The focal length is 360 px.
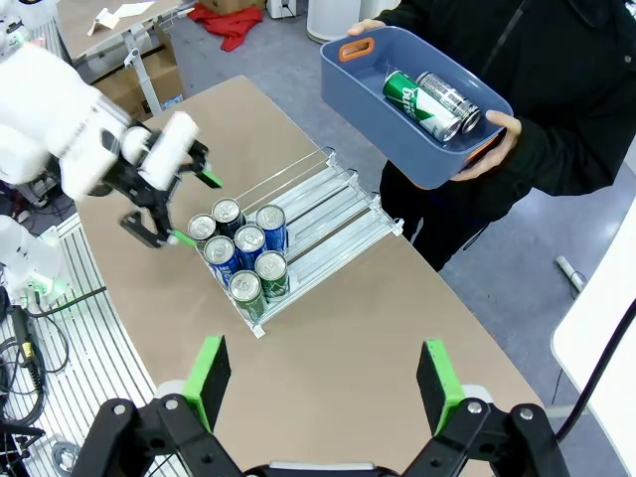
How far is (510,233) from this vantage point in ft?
6.04

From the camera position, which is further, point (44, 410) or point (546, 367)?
point (546, 367)

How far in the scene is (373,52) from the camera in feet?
1.87

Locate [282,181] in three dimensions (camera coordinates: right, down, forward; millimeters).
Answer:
(-77, -154, 810)

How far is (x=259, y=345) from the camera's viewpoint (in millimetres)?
652

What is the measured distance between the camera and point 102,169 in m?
0.29

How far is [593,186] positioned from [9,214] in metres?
2.75

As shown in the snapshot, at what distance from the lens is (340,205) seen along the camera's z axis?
78.4 cm

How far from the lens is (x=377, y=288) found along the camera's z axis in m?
0.71

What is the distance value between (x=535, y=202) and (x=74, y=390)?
241.8 centimetres

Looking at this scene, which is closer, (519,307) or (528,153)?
(528,153)

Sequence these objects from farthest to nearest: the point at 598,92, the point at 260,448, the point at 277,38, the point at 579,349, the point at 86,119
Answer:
the point at 277,38, the point at 579,349, the point at 260,448, the point at 598,92, the point at 86,119

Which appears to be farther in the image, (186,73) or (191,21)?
(191,21)

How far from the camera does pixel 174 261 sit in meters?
0.72

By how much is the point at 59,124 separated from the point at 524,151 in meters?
0.61

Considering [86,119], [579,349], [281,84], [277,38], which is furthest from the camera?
[277,38]

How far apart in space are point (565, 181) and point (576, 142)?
0.244 ft

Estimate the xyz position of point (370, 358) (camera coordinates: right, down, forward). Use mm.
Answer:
(101, 207, 648)

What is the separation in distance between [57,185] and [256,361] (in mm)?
1896

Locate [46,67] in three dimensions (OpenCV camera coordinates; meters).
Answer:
(-0.264, -0.177, 0.244)

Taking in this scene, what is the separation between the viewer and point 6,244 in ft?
2.01

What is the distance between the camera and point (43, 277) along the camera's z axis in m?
0.76

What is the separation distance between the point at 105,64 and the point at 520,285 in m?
2.76
